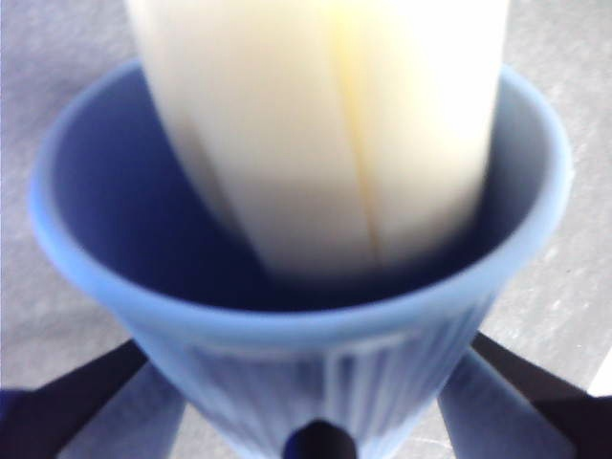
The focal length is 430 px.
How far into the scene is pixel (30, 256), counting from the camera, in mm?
Around 135 mm.
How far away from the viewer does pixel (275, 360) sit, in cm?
Roughly 6.4 cm.
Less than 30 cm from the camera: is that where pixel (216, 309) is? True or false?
True
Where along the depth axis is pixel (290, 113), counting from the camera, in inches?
About 4.1 in from the camera.
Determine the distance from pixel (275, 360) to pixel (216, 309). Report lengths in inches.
I'd say 2.5 in.
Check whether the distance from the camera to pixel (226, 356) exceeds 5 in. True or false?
False
